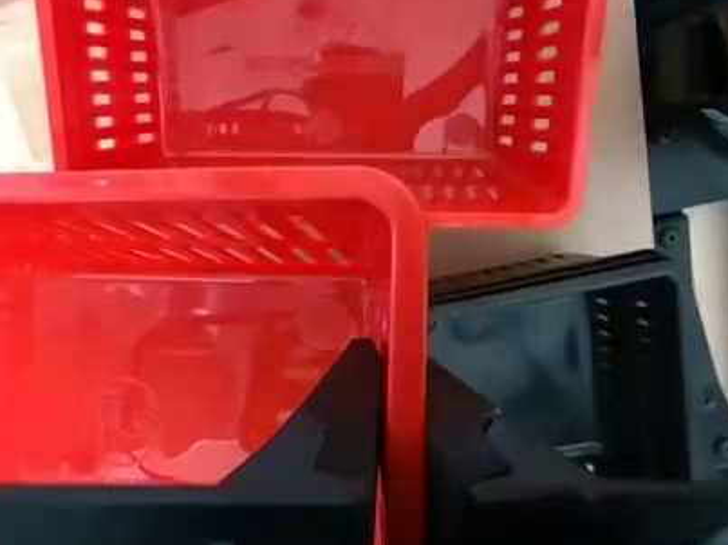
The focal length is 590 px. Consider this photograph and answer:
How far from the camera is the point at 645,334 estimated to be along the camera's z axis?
226mm

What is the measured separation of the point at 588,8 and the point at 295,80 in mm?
109

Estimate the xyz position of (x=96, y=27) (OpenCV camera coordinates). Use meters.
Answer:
(-0.086, -0.078, 0.181)

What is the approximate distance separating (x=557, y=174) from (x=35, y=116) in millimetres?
239

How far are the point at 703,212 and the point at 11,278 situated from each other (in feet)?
0.947

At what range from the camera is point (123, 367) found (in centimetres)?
15.8

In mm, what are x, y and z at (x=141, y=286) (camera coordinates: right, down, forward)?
(-61, 4, 158)

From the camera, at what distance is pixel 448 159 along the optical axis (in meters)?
0.233

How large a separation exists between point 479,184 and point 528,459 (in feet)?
0.505

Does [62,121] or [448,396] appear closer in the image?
[448,396]

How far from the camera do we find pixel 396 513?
0.242ft

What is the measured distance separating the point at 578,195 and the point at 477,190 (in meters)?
0.036

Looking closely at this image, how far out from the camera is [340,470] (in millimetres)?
61

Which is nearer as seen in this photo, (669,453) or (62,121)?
(62,121)

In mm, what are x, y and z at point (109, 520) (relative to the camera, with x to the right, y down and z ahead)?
(-15, 15, 34)

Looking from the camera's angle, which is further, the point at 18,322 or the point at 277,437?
the point at 18,322

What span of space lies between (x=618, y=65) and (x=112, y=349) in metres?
0.208

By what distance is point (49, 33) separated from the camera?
0.159 metres

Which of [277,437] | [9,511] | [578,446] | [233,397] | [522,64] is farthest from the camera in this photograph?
[578,446]

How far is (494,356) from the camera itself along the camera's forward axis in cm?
24.9

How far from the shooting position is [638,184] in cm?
24.2

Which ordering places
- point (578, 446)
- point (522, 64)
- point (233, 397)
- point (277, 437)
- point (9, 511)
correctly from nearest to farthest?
point (9, 511) < point (277, 437) < point (233, 397) < point (522, 64) < point (578, 446)

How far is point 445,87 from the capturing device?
0.756 feet
